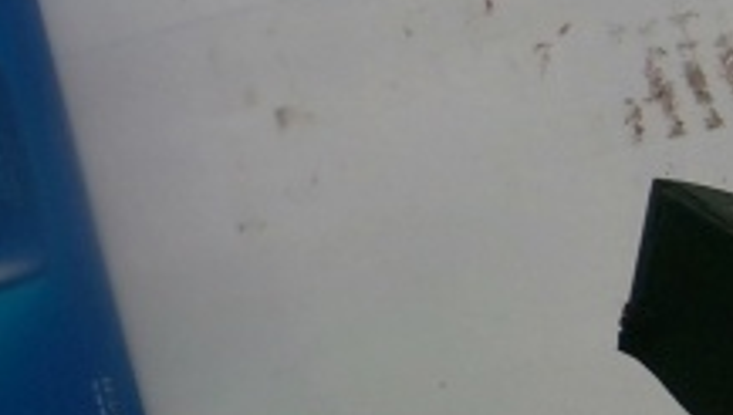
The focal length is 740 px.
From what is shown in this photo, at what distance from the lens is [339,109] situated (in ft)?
0.85

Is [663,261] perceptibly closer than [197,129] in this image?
Yes

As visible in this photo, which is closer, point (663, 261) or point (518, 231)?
point (663, 261)

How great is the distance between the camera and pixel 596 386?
27.3 cm

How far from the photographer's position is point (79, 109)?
258 mm

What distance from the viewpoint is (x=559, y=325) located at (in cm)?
27.0

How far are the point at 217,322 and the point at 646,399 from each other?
0.15 m

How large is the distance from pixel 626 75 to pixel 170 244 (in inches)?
6.58

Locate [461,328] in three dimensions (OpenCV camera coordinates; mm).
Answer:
(31, 42, 270)

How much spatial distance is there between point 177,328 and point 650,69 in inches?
7.34

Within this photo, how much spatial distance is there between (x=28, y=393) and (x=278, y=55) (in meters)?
0.14

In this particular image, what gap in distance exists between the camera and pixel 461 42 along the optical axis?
257 millimetres

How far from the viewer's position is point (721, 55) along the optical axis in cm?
25.9

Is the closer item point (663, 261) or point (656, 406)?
point (663, 261)

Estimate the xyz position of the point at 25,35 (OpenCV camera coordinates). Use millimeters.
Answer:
(-117, -59, 234)

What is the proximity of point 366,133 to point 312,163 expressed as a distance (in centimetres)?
2.2

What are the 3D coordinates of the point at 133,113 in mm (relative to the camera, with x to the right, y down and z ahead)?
(-86, -35, 259)

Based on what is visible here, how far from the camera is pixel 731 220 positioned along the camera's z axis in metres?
0.09

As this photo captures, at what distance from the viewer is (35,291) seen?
0.21 meters

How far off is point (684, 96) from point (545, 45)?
0.05 metres

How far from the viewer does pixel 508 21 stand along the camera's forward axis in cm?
25.7
